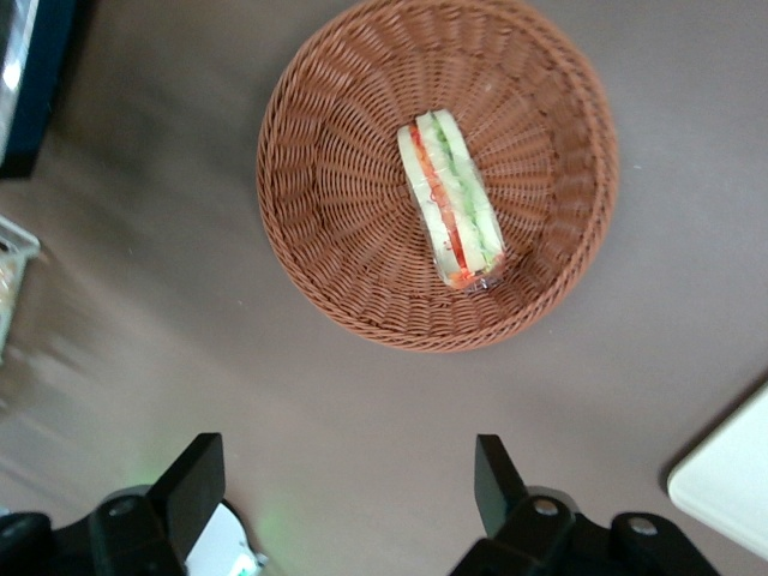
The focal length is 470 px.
When laying out callouts, which side of the sandwich, right or left, is farther from the gripper? -> right
To close up the packing gap between the gripper and the sandwich, which direction should the sandwich be pushed, as seen from the camera, right or left? -> left
